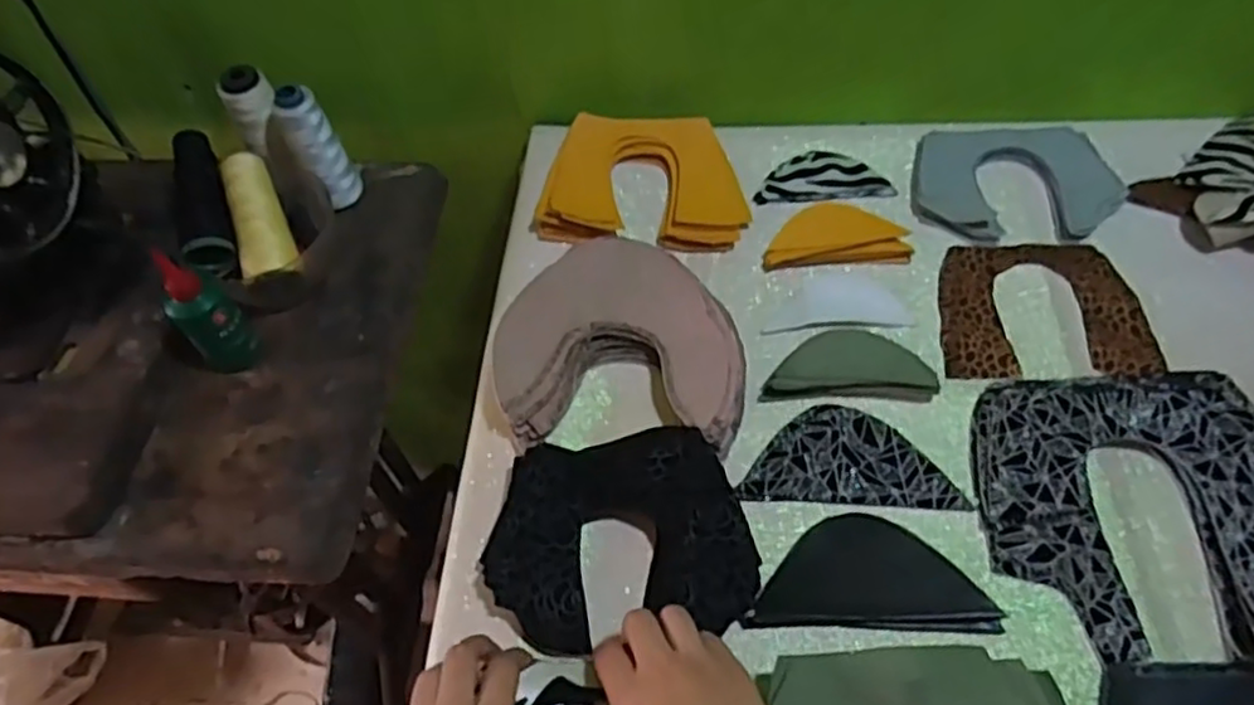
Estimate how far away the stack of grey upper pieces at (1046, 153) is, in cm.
65.7
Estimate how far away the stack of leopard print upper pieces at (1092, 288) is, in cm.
60.0
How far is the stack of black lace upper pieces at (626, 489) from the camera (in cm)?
51.1
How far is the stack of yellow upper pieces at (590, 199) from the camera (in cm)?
67.9
